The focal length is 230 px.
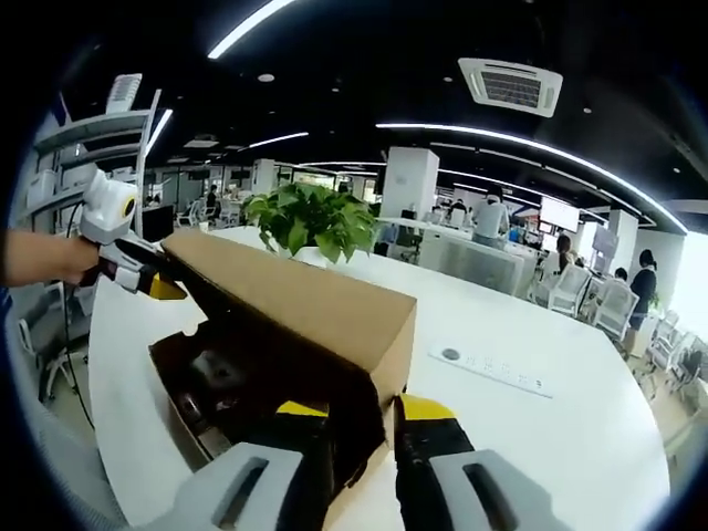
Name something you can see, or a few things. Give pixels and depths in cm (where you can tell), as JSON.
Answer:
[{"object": "white table", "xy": [575, 431]}, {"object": "potted plant", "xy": [312, 219], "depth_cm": 57.6}, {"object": "power strip", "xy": [489, 368], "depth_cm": 40.7}, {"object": "shoe box", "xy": [221, 397], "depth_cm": 20.1}]

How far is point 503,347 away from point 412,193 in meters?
5.247

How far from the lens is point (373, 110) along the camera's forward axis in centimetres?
321.1

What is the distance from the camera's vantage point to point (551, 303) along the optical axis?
1.864 m

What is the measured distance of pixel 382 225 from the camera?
4.019 m

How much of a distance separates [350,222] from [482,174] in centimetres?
619.0

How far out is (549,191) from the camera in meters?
4.350

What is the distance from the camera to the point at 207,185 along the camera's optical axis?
16.619 feet

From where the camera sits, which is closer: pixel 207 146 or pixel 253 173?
pixel 207 146

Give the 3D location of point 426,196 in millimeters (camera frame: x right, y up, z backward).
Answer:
(1479, 2109, -5183)

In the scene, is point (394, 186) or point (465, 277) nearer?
point (465, 277)

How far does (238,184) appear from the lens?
5626 mm

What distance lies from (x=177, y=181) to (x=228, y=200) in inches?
72.09

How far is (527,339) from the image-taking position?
1.728 ft

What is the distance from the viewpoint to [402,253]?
423.8 cm

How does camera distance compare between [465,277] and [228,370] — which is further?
[465,277]

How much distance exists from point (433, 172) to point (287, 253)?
5589mm

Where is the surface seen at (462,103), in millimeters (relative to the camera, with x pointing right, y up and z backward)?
(1445, 2666, -2442)
